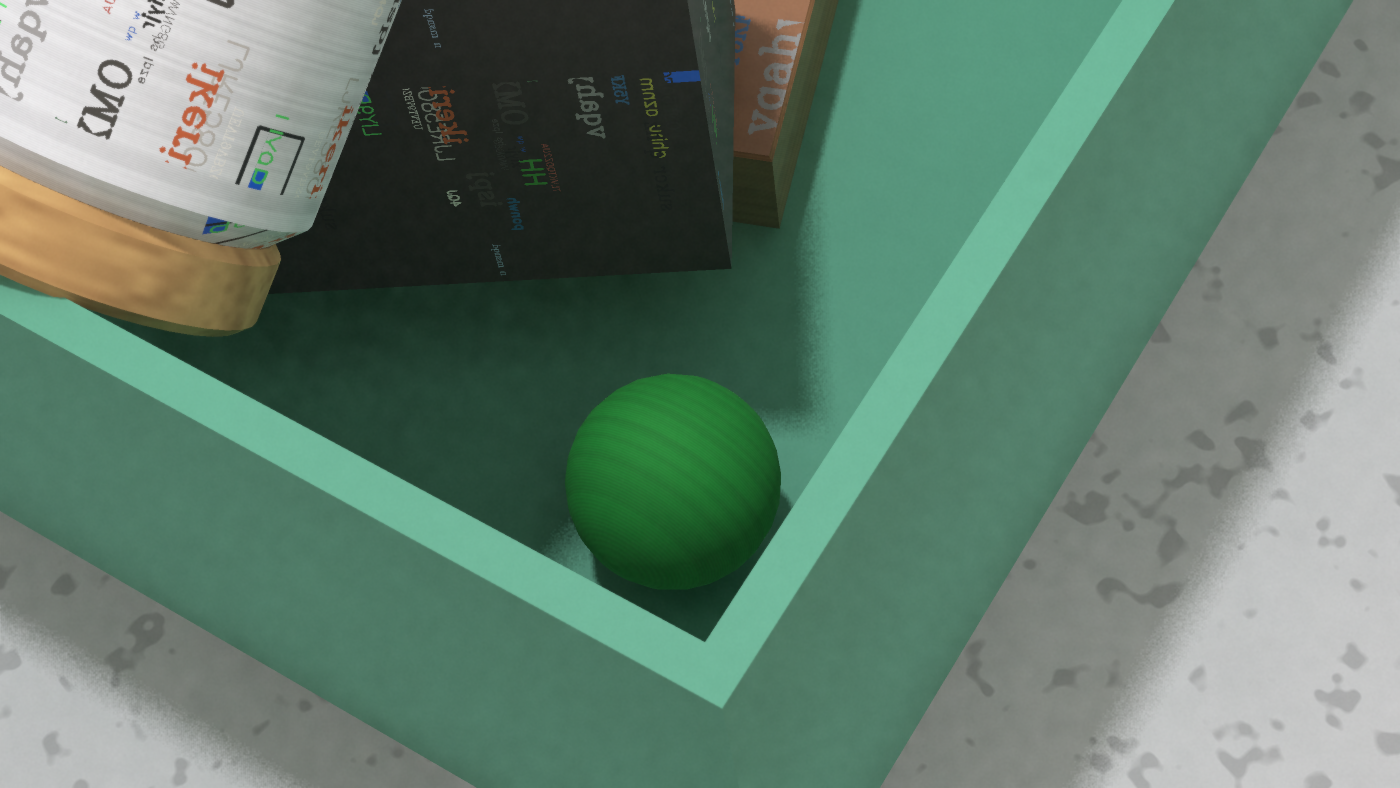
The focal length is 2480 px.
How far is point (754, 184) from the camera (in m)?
0.49
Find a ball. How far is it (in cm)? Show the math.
Pixel: (673, 482)
Endpoints: (565, 482), (780, 482)
Span in pixels = 780 − 565 = 215 px
Actual span ≈ 3.9 cm
Depth = focal length × actual span / span in pixels = 2480 × 3.9 / 215 = 45.0 cm
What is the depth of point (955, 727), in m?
0.45
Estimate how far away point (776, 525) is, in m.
0.47
